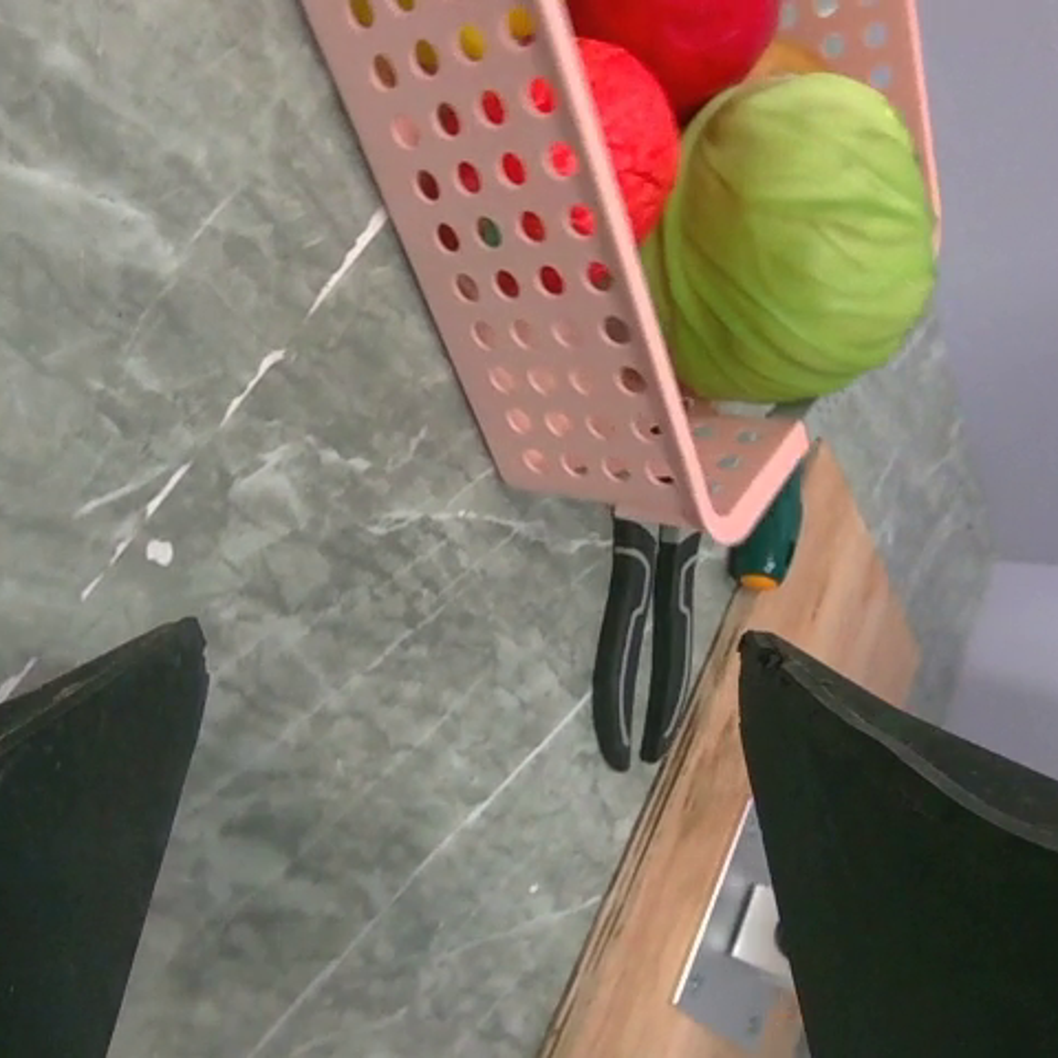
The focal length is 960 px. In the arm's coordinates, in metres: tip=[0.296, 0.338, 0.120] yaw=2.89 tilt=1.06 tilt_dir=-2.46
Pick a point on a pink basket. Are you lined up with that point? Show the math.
Pink basket: pixel (596, 435)
Spot straight below the gripper: (131, 571)
Offset right in the picture ≈ 0.117 m
Offset up in the picture ≈ 0.031 m
Picture right, in the arm's axes = (cos(yaw), sin(yaw)) = (cos(2.89), sin(2.89)) = (-0.969, 0.249)
Picture up, in the arm's axes = (-sin(yaw), cos(yaw)) = (-0.249, -0.969)
Move = offset right · picture right + offset up · picture up = 0.117 · (-0.969, 0.249) + 0.031 · (-0.249, -0.969) = (-0.121, -0.001) m
Goal = tip + move = (0.296, 0.338) + (-0.121, -0.001) = (0.175, 0.337) m
Distance to move = √((-0.121)² + (-0.001)²) = 0.121 m
Lined up (within 0.02 m)? 0.121 ≥ 0.02, so no
